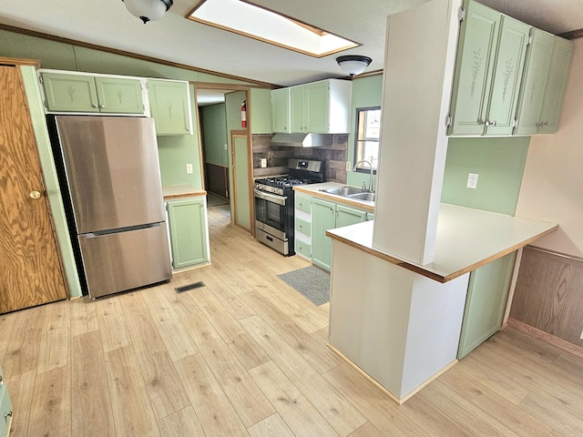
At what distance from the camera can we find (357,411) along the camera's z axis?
176cm

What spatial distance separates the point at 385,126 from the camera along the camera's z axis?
1.60 m

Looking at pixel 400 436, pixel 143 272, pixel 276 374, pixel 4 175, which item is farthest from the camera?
pixel 143 272

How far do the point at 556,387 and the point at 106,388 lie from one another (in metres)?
2.87

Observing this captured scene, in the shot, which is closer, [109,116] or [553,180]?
[553,180]

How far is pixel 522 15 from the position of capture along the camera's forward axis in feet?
5.88

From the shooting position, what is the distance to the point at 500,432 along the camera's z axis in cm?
164

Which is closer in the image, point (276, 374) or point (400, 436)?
point (400, 436)

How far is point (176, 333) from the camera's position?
246 cm

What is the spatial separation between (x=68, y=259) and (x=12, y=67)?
164 centimetres

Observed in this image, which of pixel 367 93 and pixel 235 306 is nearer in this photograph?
pixel 235 306

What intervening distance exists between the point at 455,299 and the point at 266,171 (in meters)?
3.30

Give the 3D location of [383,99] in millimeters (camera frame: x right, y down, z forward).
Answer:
(476, -618, 1578)

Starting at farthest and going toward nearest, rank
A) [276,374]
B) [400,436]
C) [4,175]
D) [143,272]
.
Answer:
[143,272]
[4,175]
[276,374]
[400,436]

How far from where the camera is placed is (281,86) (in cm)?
445

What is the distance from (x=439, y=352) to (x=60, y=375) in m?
2.51

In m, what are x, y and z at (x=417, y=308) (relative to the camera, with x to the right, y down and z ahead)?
(0.70, 0.50, 1.69)

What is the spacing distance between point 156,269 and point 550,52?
3.62 meters

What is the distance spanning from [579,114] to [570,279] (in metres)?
1.15

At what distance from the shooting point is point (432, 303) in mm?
1773

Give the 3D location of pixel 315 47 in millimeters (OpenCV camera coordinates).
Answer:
(224, -1587, 2820)

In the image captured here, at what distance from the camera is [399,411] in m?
1.76

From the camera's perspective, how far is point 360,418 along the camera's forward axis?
5.64ft
